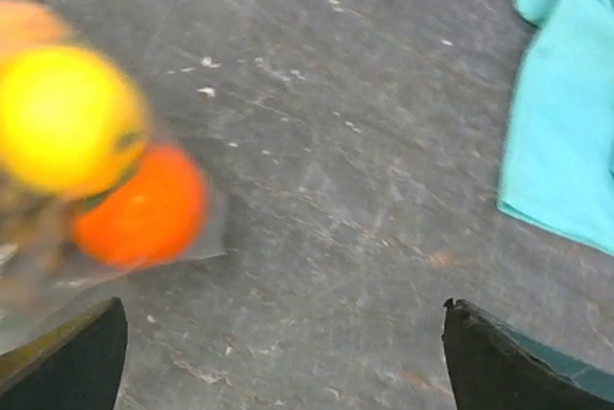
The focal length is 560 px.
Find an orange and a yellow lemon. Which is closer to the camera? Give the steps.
Orange: pixel (148, 220), depth ~ 31.2 cm
Yellow lemon: pixel (65, 118), depth ~ 27.1 cm
Comparison: 27.1 < 31.2
Answer: yellow lemon
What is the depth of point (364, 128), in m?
0.469
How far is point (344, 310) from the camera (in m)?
0.436
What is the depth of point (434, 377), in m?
0.448
